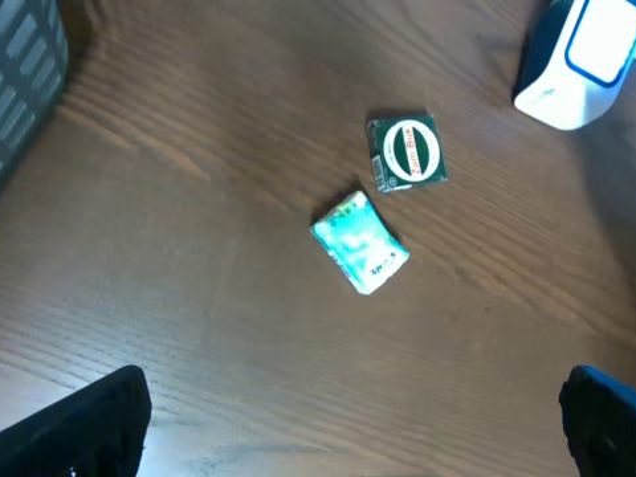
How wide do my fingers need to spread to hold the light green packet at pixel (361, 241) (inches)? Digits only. 2.1
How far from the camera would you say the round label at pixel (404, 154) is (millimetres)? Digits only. 390
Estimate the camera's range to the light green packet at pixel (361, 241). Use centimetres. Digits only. 36.1
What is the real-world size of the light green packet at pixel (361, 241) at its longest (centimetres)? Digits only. 7.7
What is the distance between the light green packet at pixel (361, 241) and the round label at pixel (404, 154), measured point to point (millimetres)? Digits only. 93
